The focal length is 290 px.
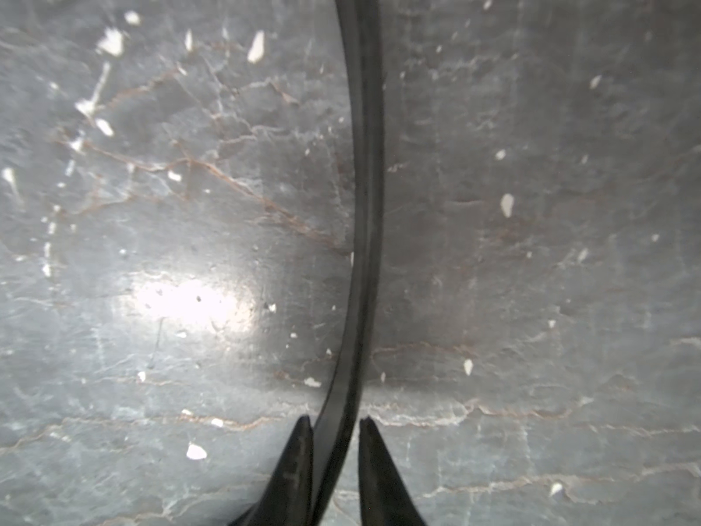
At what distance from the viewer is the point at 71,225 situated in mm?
86

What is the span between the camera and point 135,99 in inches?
3.08

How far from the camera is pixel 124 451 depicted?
112mm

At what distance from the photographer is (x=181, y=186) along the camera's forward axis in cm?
8.6

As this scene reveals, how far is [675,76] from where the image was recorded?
8.8 cm

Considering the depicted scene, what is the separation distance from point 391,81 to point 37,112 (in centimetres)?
9.7

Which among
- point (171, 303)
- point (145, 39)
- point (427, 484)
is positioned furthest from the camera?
point (427, 484)

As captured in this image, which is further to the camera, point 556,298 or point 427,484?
point 427,484

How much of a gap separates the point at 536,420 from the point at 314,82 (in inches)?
5.64

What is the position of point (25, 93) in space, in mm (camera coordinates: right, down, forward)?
(-87, -42, 76)

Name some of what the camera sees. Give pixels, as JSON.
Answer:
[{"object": "belt", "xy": [368, 183]}]

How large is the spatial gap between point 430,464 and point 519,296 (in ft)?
0.250

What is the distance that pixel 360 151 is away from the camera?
0.086 meters

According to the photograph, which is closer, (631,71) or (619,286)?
(631,71)

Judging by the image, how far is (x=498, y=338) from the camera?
0.110 metres

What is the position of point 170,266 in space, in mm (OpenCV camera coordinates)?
(-58, 1, 92)

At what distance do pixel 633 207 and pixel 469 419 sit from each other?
3.55 inches

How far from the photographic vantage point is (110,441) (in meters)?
0.111
